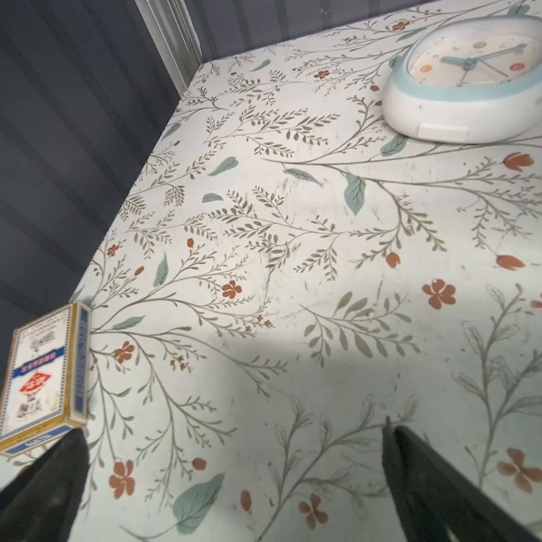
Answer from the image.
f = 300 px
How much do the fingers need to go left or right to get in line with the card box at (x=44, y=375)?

Lining my fingers up with the card box at (x=44, y=375) takes a sideways move of 13.6 cm left.

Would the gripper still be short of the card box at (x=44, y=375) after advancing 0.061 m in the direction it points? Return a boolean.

true

